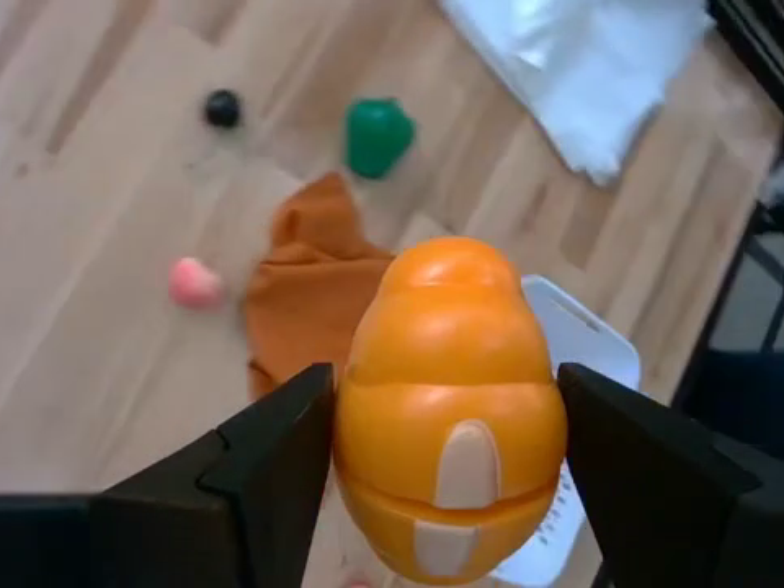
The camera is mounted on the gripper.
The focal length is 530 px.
Question: i need the depth for the orange toy fruit seen at 448,417
Options: 1.6 inches | 0.8 inches | 3.3 inches | 0.4 inches
Answer: 3.3 inches

